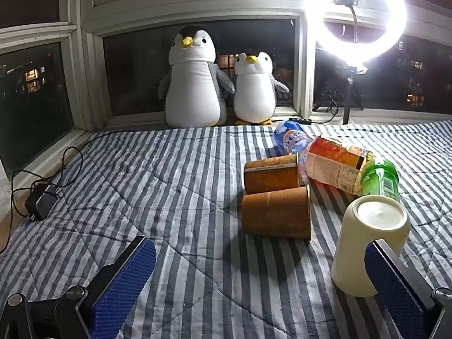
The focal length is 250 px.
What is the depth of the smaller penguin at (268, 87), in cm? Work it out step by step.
Real size ≈ 15.7 cm
Opposite edges: (235, 87), (288, 87)
Size in the image = 288 − 235 = 53 px
Depth = focal length × real size / size in the image = 250 × 15.7 / 53 = 74.1 cm
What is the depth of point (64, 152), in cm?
59.0
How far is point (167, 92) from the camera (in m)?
0.686
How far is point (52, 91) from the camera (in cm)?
58.2
